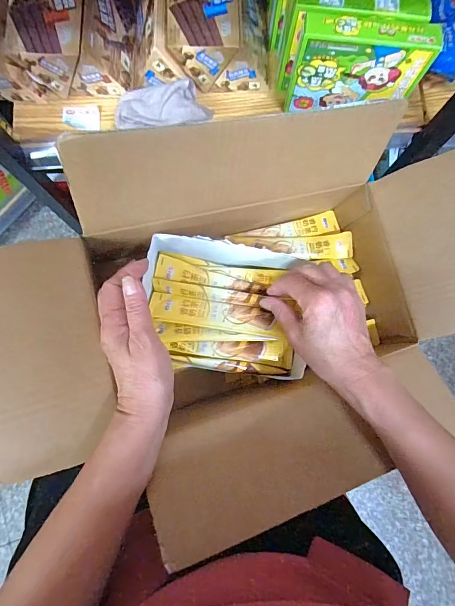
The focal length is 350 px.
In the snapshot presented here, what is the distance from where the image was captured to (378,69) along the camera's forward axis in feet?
1.563

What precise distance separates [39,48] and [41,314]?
0.414 m

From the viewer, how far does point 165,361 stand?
297 millimetres

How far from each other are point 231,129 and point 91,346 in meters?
0.228

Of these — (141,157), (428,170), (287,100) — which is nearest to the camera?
(141,157)

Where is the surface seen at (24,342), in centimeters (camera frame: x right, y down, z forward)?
(-17.3, 3.4, 30.1)

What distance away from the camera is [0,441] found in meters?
0.281

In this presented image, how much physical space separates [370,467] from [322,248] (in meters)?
0.281

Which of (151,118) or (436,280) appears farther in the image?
(151,118)

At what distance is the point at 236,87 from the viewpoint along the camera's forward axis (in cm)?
57.0

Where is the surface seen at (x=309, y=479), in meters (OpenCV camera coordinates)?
(0.077, 0.167, 0.335)

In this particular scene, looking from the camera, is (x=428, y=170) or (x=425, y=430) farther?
(x=428, y=170)

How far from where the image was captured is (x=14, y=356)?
296 millimetres

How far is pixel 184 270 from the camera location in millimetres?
424

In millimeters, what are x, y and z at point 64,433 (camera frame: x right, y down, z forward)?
(-139, 111, 302)

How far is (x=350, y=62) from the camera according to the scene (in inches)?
18.59

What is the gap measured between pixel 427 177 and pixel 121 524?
47.1 centimetres

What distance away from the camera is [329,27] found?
0.438m

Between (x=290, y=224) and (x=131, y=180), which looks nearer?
(x=131, y=180)

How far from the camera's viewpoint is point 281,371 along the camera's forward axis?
42.2 centimetres

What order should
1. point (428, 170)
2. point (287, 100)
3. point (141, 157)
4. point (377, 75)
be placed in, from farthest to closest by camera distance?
point (287, 100) → point (377, 75) → point (428, 170) → point (141, 157)

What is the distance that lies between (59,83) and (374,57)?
1.493 feet

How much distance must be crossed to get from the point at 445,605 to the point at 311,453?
0.807 feet
